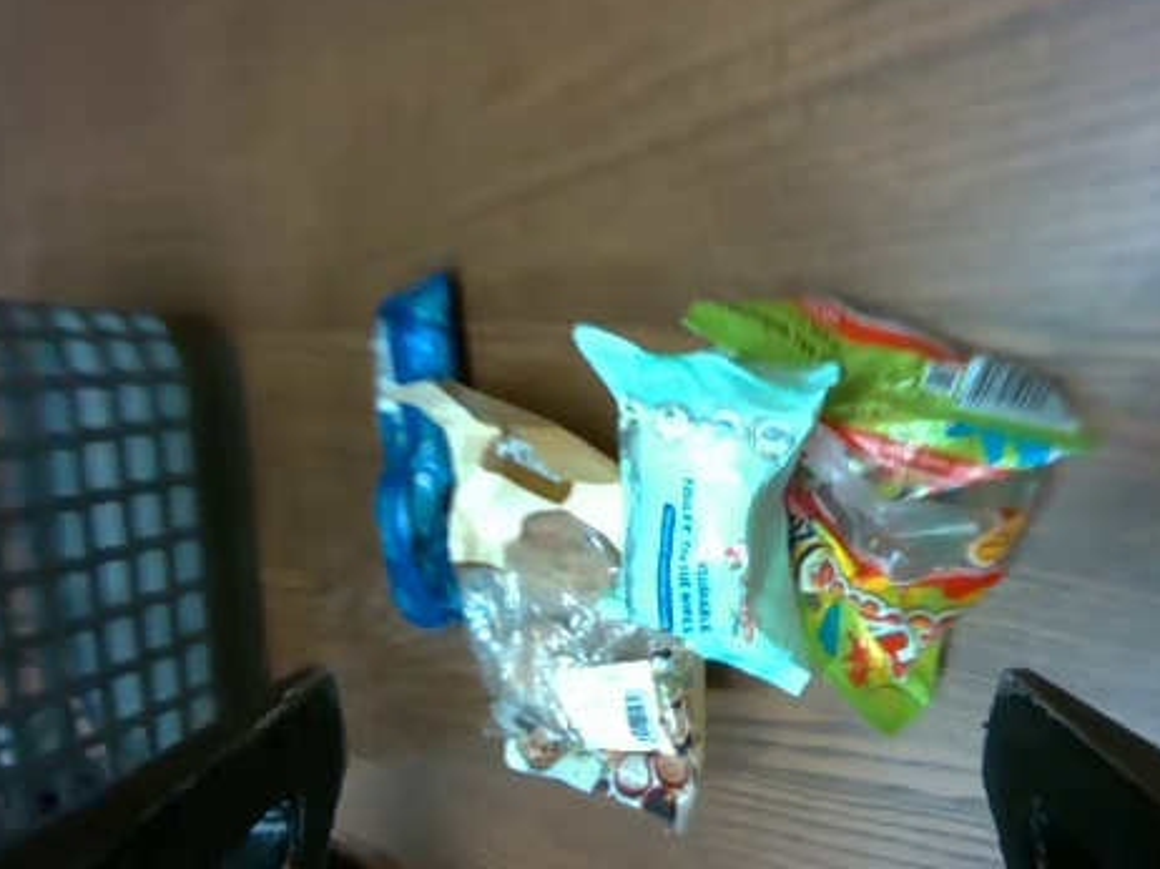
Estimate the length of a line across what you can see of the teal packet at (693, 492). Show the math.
Real size: about 9.5 cm
Endpoints: (680, 635), (706, 353)
Size in pixels = sqrt((706 - 680)^2 + (635 - 353)^2) = 283 px
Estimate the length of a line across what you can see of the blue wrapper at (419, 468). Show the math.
Real size: about 18.3 cm
Endpoints: (415, 288), (424, 627)
Size in pixels = sqrt((424 - 415)^2 + (627 - 288)^2) = 339 px
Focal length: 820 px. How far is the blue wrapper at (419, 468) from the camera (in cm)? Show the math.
Depth = focal length * real size / size in pixels = 820 * 18.3 / 339 = 44.3 cm
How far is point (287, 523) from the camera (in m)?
0.552
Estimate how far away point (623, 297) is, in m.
0.372
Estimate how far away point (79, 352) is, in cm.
46.9
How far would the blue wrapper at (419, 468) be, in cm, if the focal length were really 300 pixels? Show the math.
Depth = focal length * real size / size in pixels = 300 * 18.3 / 339 = 16.2 cm
